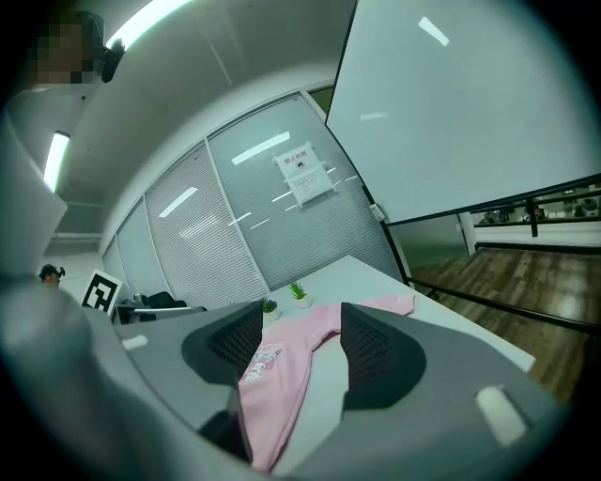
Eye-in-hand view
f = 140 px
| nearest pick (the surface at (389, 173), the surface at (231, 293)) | The surface at (389, 173) |
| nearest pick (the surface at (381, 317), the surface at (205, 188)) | The surface at (381, 317) |
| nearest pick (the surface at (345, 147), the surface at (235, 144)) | The surface at (345, 147) |
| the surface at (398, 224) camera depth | 75.8 centimetres |
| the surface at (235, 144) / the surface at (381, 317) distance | 154.5 centimetres |
